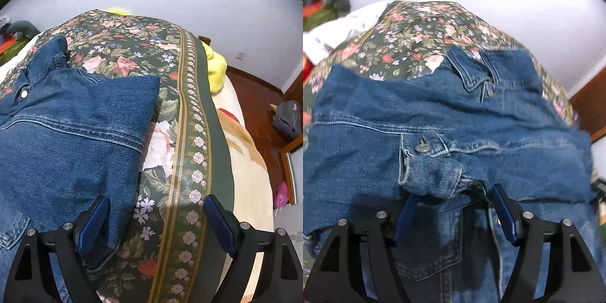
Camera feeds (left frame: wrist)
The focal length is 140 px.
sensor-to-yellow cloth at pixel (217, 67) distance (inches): 10.4
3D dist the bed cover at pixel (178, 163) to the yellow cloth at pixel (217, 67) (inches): 10.8
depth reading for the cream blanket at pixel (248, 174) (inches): 5.6
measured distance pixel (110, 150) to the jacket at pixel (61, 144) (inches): 2.0
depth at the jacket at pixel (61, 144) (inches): 4.7
